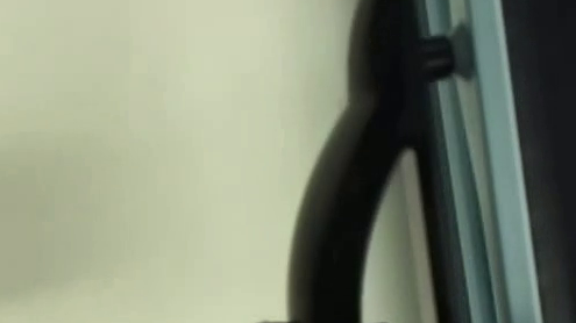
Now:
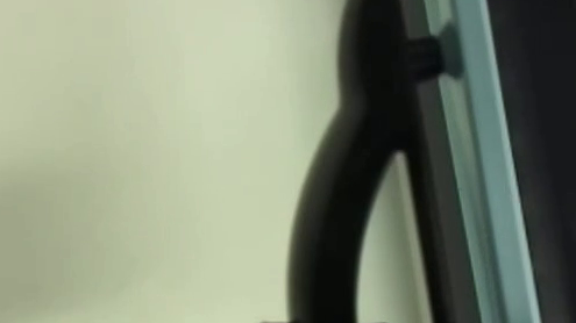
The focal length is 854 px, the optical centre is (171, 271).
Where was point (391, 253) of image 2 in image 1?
[395, 252]
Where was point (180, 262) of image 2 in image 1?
[168, 253]
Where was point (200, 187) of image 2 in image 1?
[192, 182]
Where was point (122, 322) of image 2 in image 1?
[106, 309]
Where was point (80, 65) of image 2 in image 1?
[76, 59]
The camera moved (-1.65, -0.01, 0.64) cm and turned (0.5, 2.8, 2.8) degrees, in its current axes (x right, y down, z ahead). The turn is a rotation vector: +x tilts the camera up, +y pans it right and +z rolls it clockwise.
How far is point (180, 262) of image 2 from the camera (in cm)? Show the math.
In image 1: (168, 253)
Lens distortion: small
Without the rotation = (168, 253) rotated by (-0.5, -2.8, -2.8) degrees = (126, 262)
Disparity in x = 126 − 180 = -54 px
Pixels from centre = 126 − 171 = -45 px
Depth = (focal length × move right − pixels from centre × move ahead) / disparity = (854 × (-1.65) − (-45) × 0.64) / (-54) = (-1409.1 − (-28.8)) / (-54) = -1380.3 / (-54) = 25.6 cm
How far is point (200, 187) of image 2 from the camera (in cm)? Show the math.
In image 1: (192, 182)
Lens distortion: small
Without the rotation = (192, 182) rotated by (-0.5, -2.8, -2.8) degrees = (146, 190)
Disparity in x = 146 − 200 = -54 px
Pixels from centre = 146 − 171 = -25 px
Depth = (focal length × move right − pixels from centre × move ahead) / disparity = (854 × (-1.65) − (-25) × 0.64) / (-54) = (-1409.1 − (-16)) / (-54) = -1393.1 / (-54) = 25.8 cm
